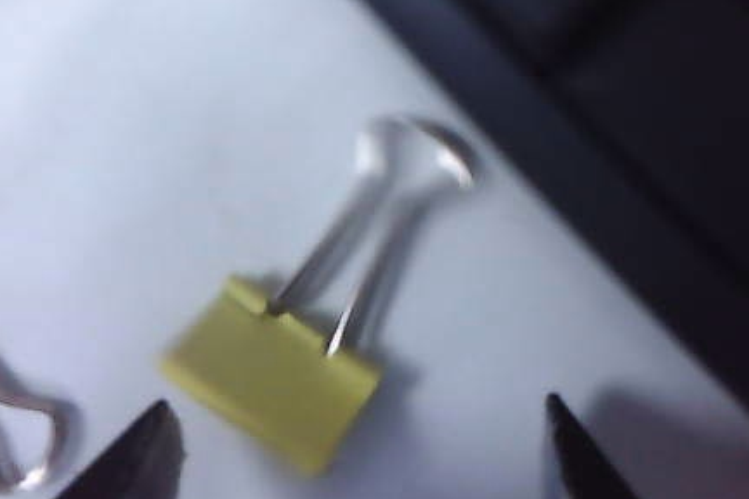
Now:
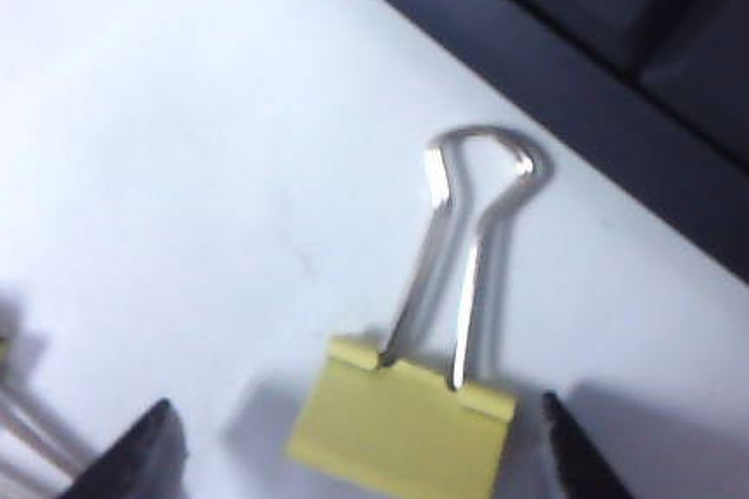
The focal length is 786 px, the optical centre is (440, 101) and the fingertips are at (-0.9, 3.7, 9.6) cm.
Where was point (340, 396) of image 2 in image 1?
[223, 331]
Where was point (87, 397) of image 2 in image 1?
[7, 315]
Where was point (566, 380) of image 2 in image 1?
[436, 364]
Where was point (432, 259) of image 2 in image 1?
[342, 230]
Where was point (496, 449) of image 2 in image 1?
[351, 413]
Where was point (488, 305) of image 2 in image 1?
[383, 284]
